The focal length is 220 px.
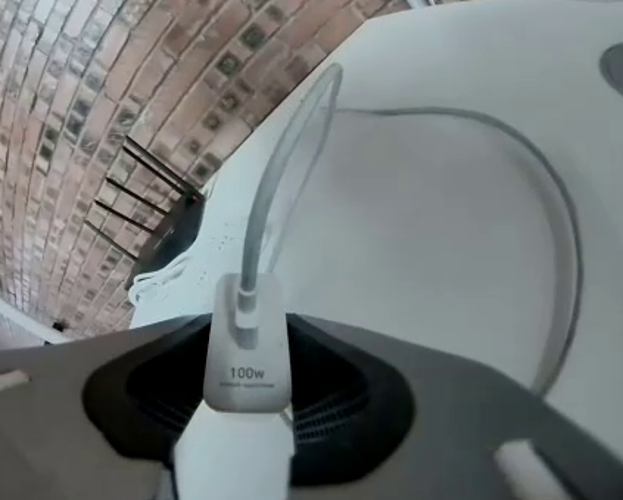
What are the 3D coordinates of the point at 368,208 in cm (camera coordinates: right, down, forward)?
(4.0, -2.7, 15.3)

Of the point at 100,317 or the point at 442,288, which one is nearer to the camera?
the point at 442,288

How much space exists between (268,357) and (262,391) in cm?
1.4

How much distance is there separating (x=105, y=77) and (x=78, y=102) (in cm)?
10.5

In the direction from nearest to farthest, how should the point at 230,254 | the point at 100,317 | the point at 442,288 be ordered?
1. the point at 442,288
2. the point at 230,254
3. the point at 100,317

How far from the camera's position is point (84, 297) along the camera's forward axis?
2.412 ft

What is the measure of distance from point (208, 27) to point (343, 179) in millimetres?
440

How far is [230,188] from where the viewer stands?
1.195 feet

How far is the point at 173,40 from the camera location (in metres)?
0.263

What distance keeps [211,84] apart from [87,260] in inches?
31.93

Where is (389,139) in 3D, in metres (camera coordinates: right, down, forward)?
(0.067, -0.086, 0.167)

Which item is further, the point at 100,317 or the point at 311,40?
the point at 100,317

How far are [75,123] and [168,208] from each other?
353 mm

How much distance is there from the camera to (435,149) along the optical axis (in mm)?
136

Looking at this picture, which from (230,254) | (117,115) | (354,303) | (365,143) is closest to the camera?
(354,303)

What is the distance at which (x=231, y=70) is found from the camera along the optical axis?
347mm

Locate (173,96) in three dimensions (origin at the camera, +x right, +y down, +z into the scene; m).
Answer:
(-0.290, -0.332, 0.345)

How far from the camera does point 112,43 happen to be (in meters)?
0.213

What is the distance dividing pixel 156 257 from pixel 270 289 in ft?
1.171

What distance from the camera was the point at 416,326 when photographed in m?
0.104

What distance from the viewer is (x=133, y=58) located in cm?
25.5

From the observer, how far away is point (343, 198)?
0.173 metres

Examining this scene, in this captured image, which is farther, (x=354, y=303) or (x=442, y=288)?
(x=354, y=303)
